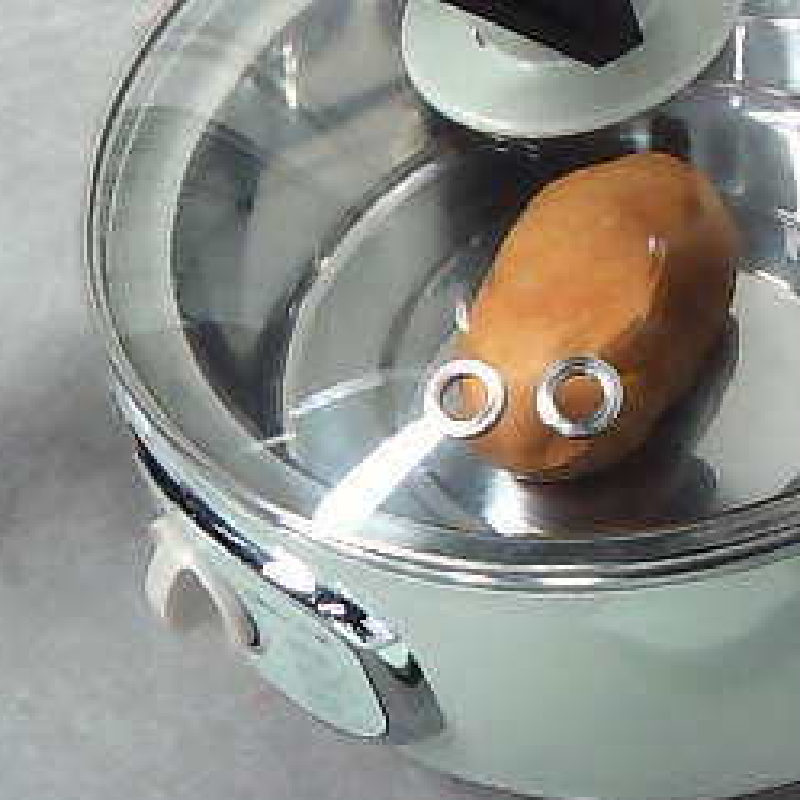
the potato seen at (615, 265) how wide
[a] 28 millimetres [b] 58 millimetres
b
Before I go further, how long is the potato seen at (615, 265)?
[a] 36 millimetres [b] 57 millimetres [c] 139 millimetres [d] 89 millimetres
d
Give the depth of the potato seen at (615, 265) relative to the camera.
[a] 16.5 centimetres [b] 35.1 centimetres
b
